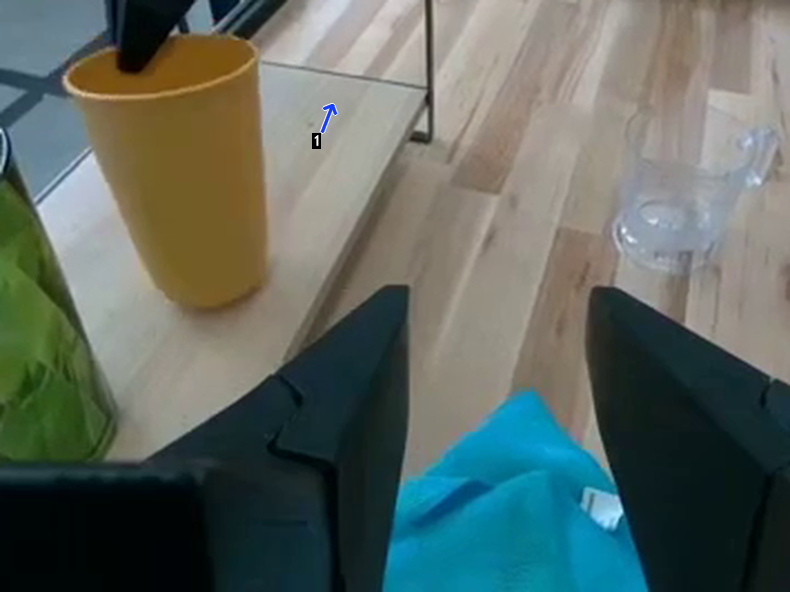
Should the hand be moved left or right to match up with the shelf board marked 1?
Left.
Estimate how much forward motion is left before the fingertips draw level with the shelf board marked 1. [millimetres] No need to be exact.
415 mm.
